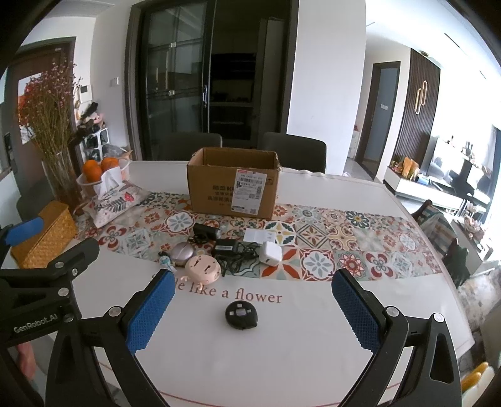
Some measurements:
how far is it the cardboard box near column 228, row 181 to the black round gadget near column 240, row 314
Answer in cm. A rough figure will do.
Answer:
They're about 32 cm apart.
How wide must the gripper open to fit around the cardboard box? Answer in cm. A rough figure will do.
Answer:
Around 23 cm across.
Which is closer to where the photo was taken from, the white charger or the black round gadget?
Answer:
The black round gadget, by the look of it.
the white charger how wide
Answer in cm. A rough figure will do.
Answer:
Around 5 cm across.
